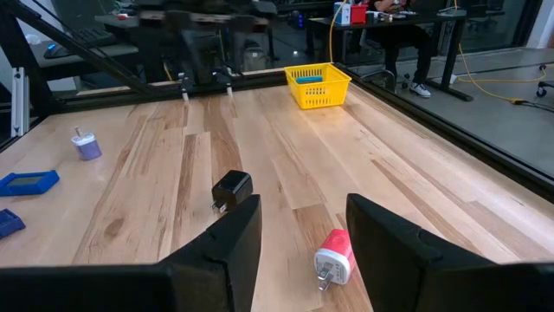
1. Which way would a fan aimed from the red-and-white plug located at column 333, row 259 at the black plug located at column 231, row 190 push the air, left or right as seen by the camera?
Left.
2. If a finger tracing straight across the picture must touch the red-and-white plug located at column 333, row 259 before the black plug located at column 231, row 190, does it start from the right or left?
Right.
